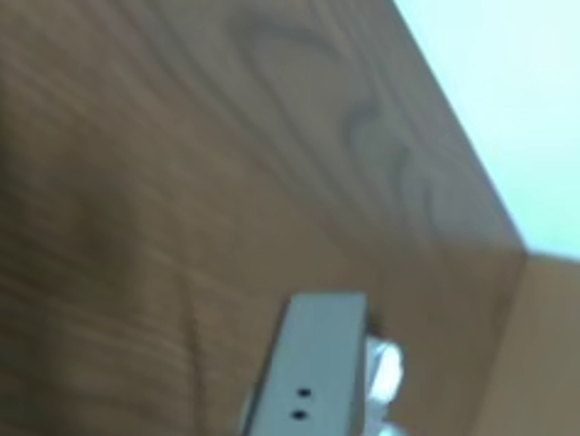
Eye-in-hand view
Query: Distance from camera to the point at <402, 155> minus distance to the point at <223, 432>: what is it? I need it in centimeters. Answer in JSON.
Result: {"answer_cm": 14.8}
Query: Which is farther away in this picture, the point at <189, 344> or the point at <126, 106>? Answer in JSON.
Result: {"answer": "point at <189, 344>"}
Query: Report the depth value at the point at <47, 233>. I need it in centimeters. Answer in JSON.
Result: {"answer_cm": 31.9}
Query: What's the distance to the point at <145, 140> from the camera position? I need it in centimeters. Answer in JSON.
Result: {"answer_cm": 36.1}
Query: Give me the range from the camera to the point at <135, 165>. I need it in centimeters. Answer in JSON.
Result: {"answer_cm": 35.7}
